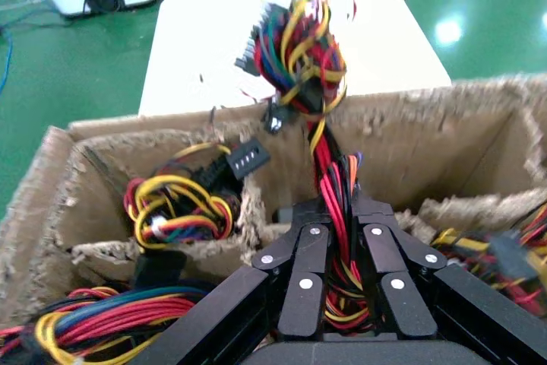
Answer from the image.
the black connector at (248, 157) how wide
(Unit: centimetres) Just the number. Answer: 2
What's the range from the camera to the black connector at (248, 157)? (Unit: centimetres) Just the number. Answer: 19
